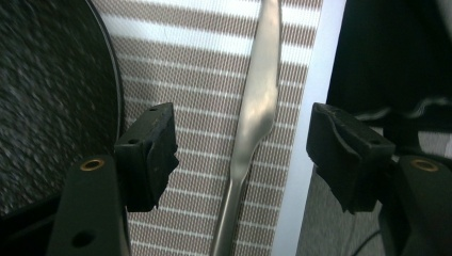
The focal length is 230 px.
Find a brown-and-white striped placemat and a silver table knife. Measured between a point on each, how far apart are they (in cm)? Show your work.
Brown-and-white striped placemat: at (203, 64), depth ≈ 13.8 cm
Silver table knife: at (256, 107), depth ≈ 13.6 cm
Gap in the image plane ≈ 4.1 cm
Depth gap = 13.8 - 13.6 = 0.2 cm
Total distance = √(gap in the image plane² + depth gap²) = √(4.1² + 0.2²) = 4.1 cm
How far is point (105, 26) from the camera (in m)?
0.13
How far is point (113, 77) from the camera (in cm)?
12.4
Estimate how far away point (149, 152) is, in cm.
7.4
